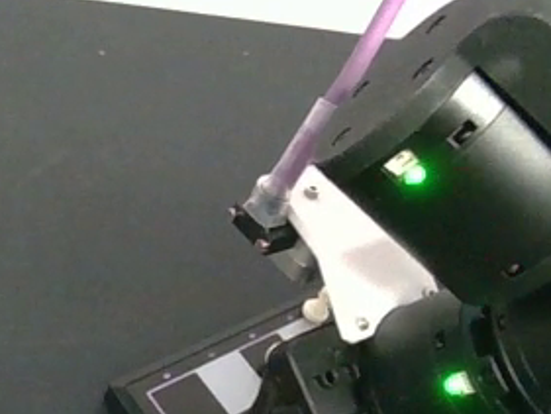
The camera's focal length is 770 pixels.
**Question:** At what distance from the camera does the spot at pixel column 2, row 222 appear?
**Answer:** 44.5 cm.

**Question:** At what distance from the camera does the spot at pixel column 110, row 26 appear?
**Answer:** 64.6 cm.

**Question:** At what distance from the camera does the spot at pixel column 169, row 85 appear?
**Answer:** 61.5 cm.

